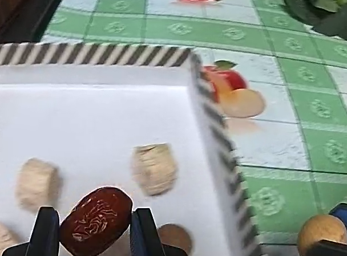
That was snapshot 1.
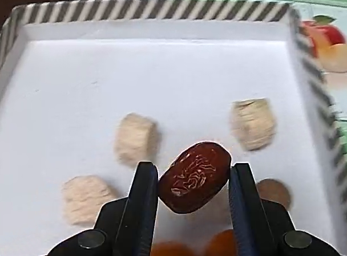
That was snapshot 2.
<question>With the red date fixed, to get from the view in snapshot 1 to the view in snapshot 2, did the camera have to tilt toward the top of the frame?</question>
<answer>No.</answer>
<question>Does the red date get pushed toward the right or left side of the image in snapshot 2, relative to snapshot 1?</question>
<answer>Right.</answer>
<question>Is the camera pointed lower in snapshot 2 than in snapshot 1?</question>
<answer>Yes.</answer>
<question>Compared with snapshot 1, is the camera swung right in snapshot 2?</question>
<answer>No.</answer>
